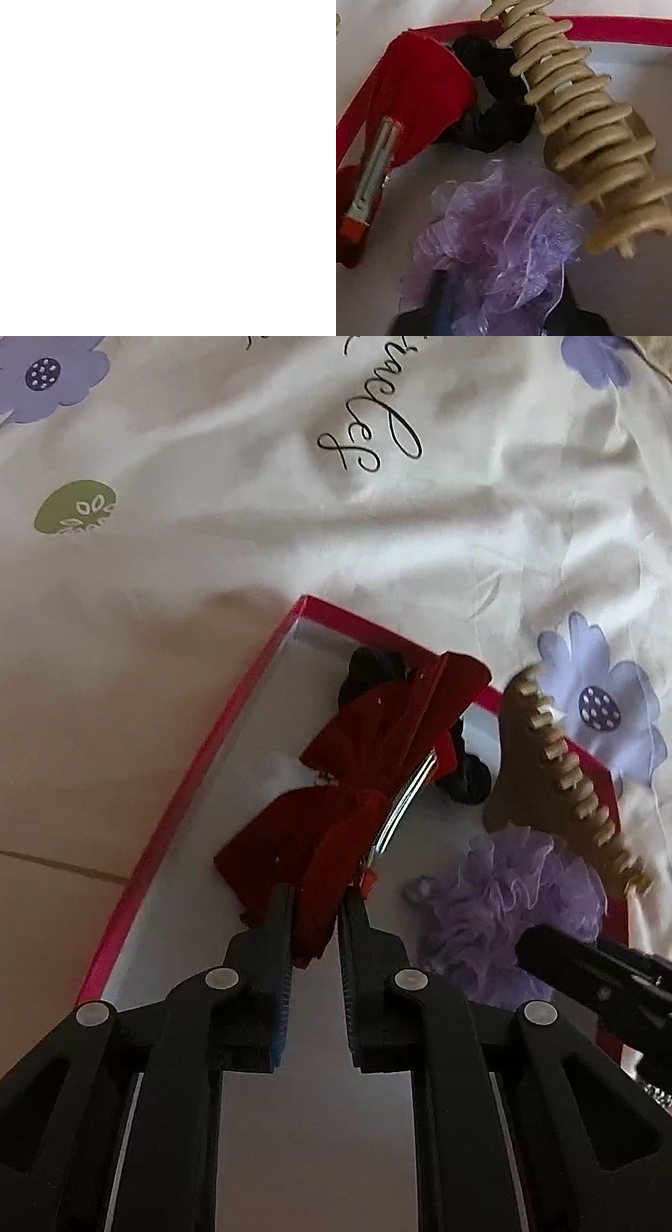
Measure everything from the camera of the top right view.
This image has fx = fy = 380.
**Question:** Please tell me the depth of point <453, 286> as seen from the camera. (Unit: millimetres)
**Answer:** 112 mm

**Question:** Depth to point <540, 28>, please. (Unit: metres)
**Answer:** 0.138 m

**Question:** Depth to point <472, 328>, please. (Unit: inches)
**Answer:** 4.4 in

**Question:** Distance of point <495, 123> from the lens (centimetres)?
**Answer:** 16.9 cm

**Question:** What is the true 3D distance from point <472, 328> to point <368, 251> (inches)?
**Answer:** 4.1 in

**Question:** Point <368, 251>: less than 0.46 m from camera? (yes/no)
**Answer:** yes

